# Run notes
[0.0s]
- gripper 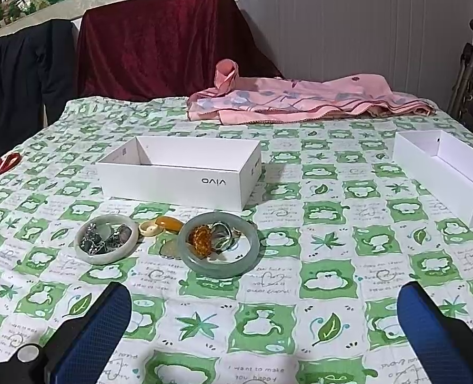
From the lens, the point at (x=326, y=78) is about 0.926 meters away.
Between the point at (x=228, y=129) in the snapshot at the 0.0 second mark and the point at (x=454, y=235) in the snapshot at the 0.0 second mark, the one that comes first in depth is the point at (x=454, y=235) in the snapshot at the 0.0 second mark.
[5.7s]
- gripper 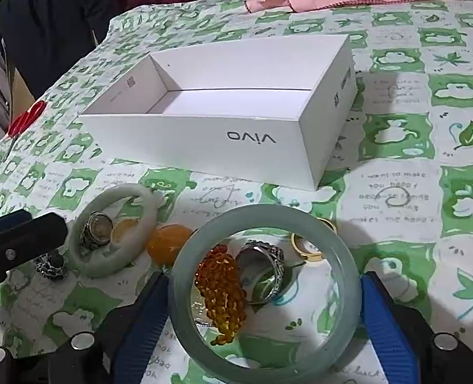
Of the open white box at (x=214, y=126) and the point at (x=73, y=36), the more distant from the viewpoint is the point at (x=73, y=36).
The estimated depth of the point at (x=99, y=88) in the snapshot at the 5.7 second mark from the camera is 0.400 meters.
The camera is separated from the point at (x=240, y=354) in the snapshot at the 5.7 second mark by 0.119 meters.
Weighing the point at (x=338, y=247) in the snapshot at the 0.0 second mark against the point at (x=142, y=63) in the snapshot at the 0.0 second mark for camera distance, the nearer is the point at (x=338, y=247) in the snapshot at the 0.0 second mark.
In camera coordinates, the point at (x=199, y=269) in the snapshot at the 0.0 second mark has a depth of 0.256 meters.
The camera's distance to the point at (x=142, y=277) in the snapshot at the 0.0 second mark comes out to 0.259 meters.
